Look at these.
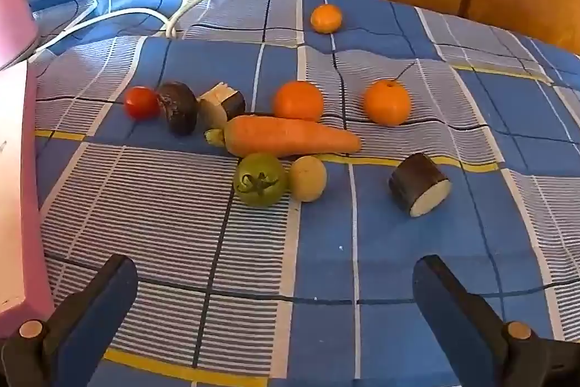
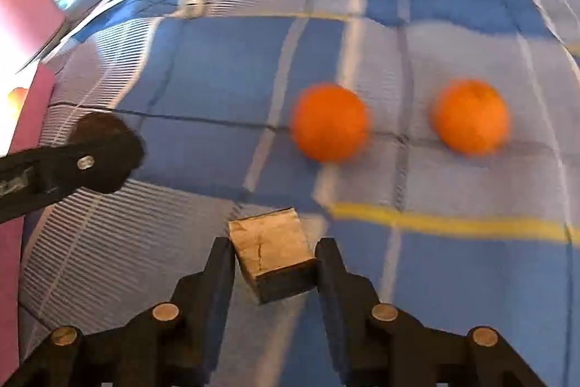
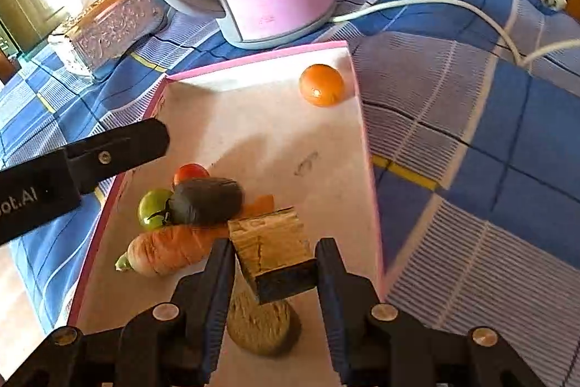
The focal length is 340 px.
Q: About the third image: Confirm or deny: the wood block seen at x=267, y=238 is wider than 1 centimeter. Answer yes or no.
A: yes
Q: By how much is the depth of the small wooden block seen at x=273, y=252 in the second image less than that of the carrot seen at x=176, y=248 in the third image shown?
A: 8 centimeters
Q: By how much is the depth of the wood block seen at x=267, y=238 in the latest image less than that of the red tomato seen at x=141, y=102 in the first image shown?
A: 14 centimeters
